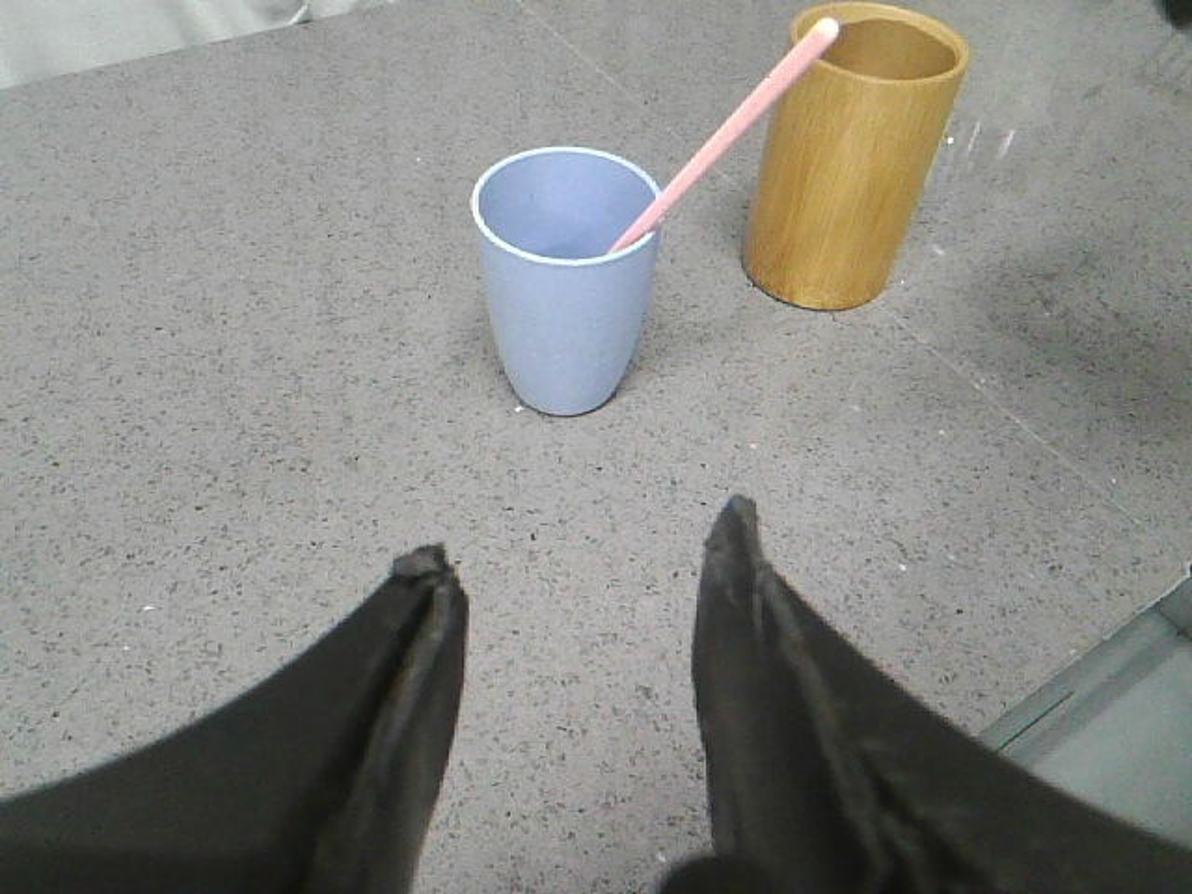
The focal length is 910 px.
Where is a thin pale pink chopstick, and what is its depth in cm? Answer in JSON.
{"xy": [727, 129], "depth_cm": 30.4}
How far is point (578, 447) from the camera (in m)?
0.42
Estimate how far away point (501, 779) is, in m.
0.32
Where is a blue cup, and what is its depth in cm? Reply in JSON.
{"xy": [568, 302], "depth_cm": 36.3}
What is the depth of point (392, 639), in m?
0.09
